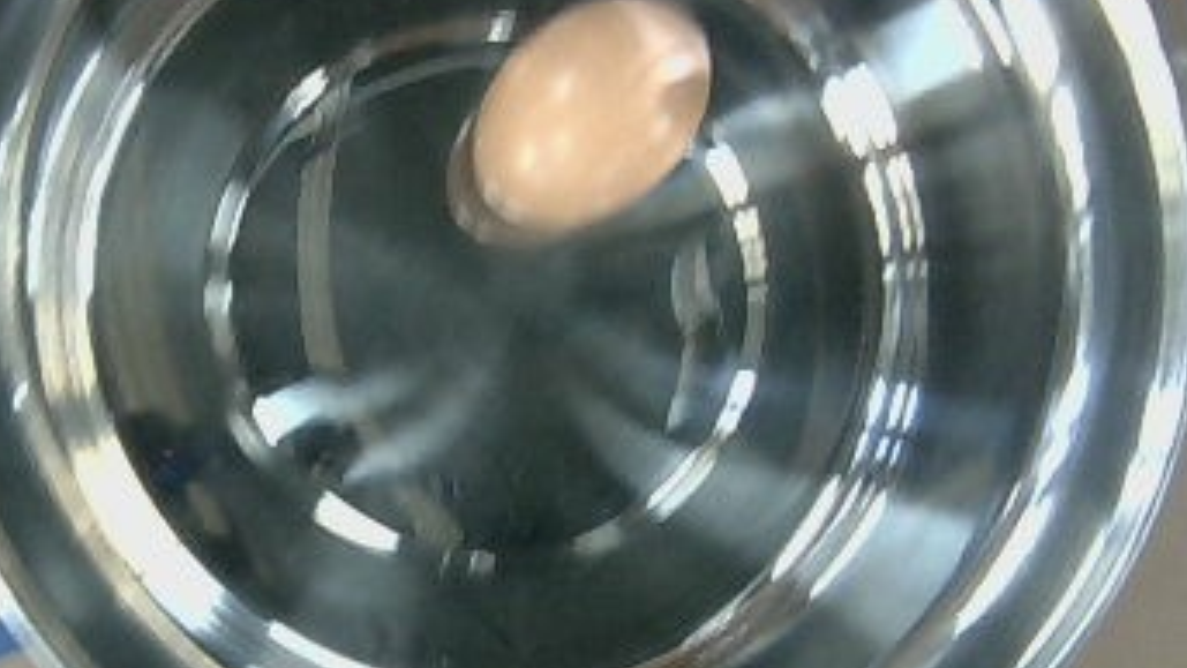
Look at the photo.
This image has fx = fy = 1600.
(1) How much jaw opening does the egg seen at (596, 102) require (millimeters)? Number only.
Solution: 40
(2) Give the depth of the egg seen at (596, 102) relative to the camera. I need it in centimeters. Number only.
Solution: 32.2
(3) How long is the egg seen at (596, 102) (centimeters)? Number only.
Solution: 6.0
